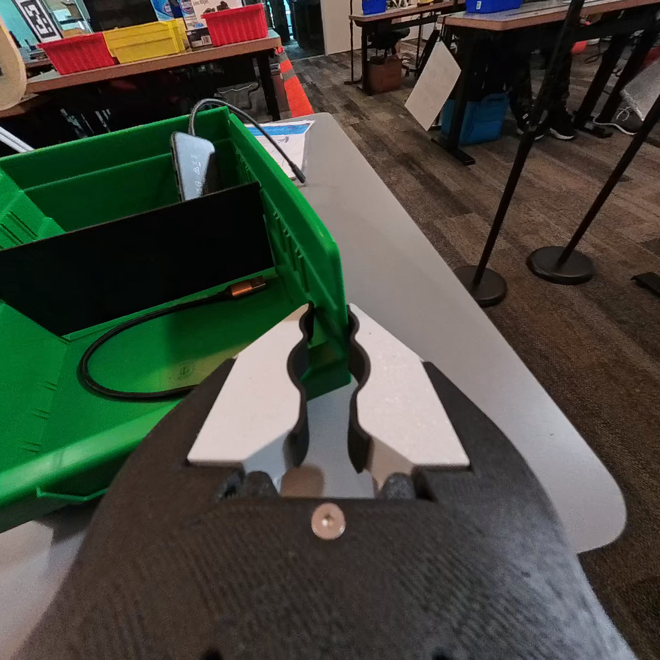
Query: Does the surface at <366, 106> sit beyond the 2 m mark from the camera?
Result: yes
Query: Could you estimate how far the surface at <498, 196> is from the camera?
Result: 1.67 m
Query: In the actual world, the surface at <635, 263> is how far from the surface at <199, 453>?
Result: 1.79 m
Query: Distance of the surface at <499, 451> from the lens?
Result: 0.07 m
